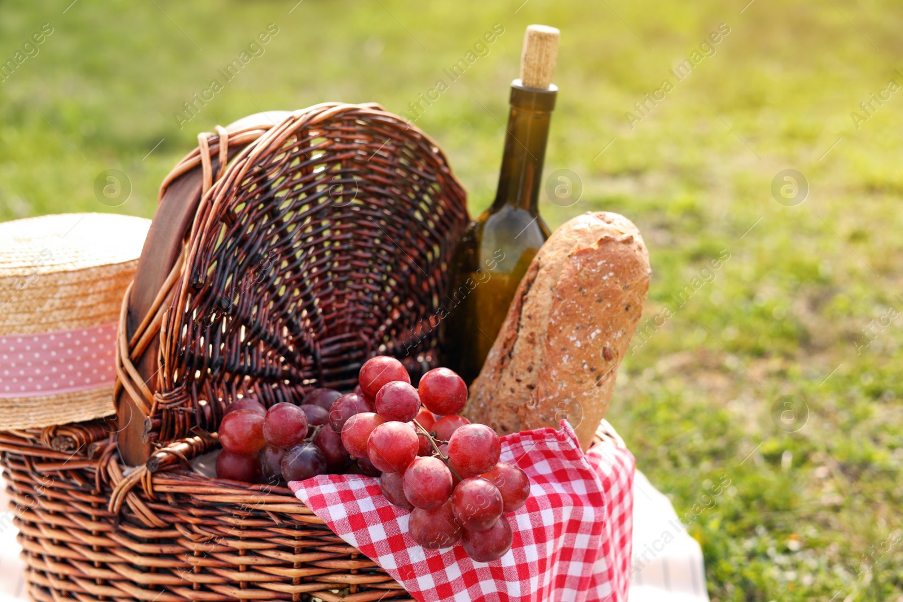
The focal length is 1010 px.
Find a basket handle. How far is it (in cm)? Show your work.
Pixel: (168, 273)
Edge pixels: (119, 452), (217, 127)
Span in pixels = sqrt((217 - 119)^2 + (452 - 127)^2) = 339 px
Physical span ≈ 19.1 cm
Depth = focal length * physical span / span in pixels = 1010 * 19.1 / 339 = 56.9 cm
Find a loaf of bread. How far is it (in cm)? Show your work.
Pixel: (565, 329)
Edge pixels: (504, 434), (625, 218)
Span in pixels = sqrt((625 - 504)^2 + (434 - 218)^2) = 248 px
Physical span ≈ 15.3 cm
Depth = focal length * physical span / span in pixels = 1010 * 15.3 / 248 = 62.3 cm
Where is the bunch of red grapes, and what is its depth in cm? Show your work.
Pixel: (390, 453)
Edge pixels: (230, 410), (528, 491)
Span in pixels = sqrt((528 - 230)^2 + (491 - 410)^2) = 309 px
Physical span ≈ 16.7 cm
Depth = focal length * physical span / span in pixels = 1010 * 16.7 / 309 = 54.6 cm
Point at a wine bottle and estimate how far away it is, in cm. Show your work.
Pixel: (505, 218)
Edge pixels: (464, 380), (553, 28)
Span in pixels = sqrt((553 - 464)^2 + (380 - 28)^2) = 363 px
Physical span ≈ 26.0 cm
Depth = focal length * physical span / span in pixels = 1010 * 26.0 / 363 = 72.3 cm
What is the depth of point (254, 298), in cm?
62.7
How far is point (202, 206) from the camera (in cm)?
56.3
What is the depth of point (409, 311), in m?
0.74
